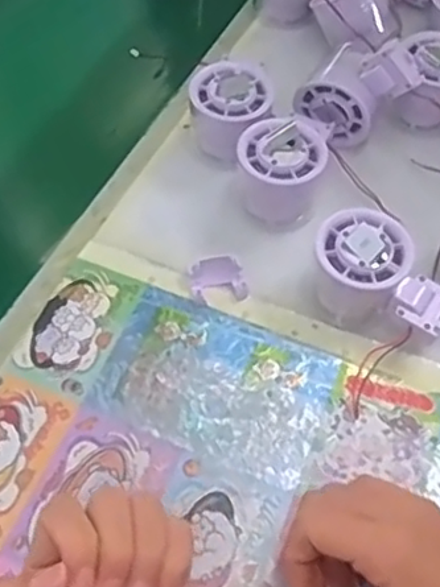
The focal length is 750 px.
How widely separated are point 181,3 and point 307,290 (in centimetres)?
37.0

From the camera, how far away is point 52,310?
1.568ft

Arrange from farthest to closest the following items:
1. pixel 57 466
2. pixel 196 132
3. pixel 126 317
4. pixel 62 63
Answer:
pixel 62 63
pixel 196 132
pixel 126 317
pixel 57 466

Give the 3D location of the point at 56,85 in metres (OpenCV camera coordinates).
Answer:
(-0.150, -0.191, 0.680)

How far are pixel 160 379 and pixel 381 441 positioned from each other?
0.440ft

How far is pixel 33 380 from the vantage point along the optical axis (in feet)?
1.484

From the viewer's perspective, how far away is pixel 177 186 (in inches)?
21.16

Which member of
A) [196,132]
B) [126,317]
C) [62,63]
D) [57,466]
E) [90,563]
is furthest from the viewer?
[62,63]

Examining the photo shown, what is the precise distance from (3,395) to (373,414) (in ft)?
0.717

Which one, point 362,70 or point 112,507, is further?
point 362,70

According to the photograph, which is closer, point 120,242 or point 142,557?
point 142,557

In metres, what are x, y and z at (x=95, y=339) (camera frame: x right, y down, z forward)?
(-0.077, 0.028, 0.469)

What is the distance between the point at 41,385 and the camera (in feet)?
1.480

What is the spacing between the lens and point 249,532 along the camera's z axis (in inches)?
16.26

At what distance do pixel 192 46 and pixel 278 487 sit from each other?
45.7 cm

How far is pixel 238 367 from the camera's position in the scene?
0.463 meters

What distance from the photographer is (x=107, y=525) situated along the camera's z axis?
0.344m

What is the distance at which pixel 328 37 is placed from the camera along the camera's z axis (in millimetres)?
607

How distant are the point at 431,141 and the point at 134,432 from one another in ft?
1.033

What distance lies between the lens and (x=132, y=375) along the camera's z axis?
45.8 cm

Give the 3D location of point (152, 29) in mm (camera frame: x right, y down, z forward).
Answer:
(-65, -253, 709)

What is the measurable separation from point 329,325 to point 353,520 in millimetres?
150

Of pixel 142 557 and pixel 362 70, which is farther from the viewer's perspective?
pixel 362 70
